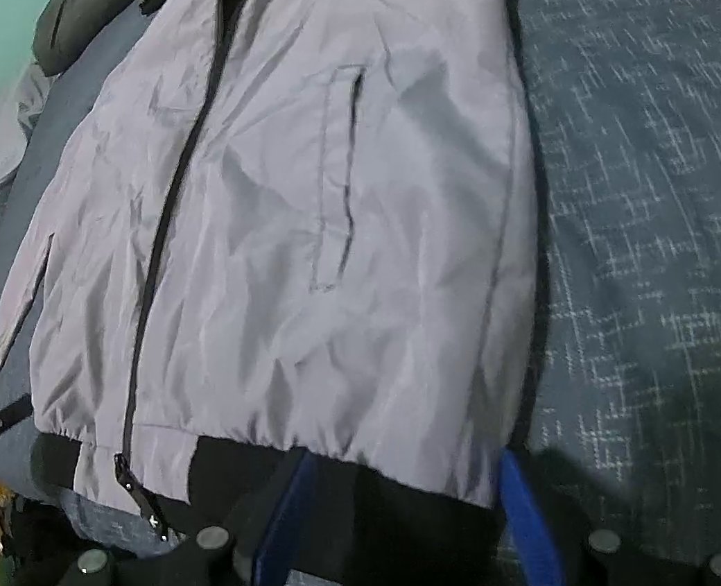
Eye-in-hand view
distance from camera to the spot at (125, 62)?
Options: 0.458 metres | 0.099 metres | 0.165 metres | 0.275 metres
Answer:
0.458 metres
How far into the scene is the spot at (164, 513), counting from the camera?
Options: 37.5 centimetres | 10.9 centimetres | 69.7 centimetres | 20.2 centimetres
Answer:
20.2 centimetres
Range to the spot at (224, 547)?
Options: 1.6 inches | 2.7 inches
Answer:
2.7 inches
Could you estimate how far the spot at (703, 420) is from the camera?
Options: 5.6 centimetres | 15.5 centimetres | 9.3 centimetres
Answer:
9.3 centimetres
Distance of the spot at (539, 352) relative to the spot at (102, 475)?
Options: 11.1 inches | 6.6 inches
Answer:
11.1 inches
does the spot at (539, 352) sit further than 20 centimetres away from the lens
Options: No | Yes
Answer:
No
